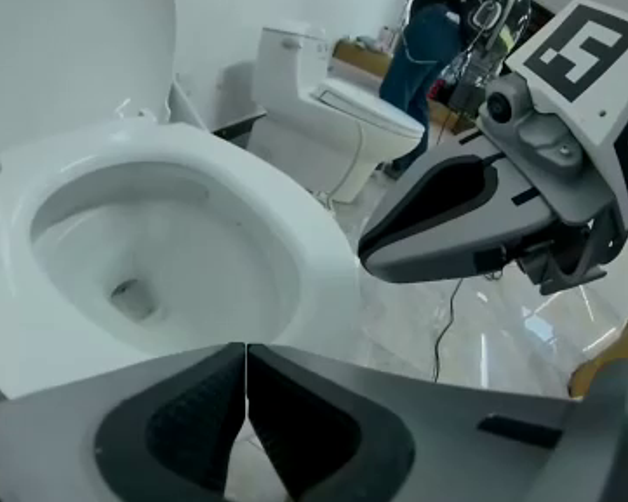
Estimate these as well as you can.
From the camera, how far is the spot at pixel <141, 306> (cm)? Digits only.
43.0
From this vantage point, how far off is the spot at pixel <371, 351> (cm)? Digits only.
75.9
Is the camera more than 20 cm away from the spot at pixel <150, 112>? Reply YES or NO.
YES
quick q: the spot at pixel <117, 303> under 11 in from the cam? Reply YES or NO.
NO
